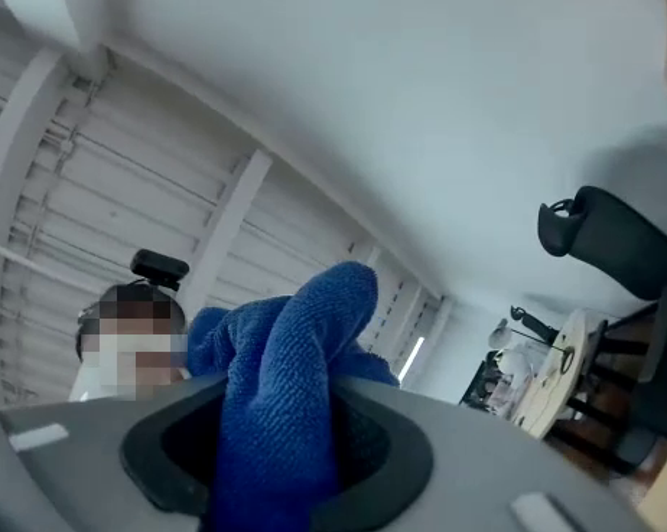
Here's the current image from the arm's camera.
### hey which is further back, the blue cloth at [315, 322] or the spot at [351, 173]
spot at [351, 173]

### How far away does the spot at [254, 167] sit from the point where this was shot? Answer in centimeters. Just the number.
136.5

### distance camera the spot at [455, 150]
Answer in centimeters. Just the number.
90.9

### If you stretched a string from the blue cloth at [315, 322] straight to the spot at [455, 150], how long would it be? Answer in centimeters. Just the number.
114.2

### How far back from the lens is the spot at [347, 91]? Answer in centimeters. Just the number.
81.8

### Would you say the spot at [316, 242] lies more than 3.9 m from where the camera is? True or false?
False

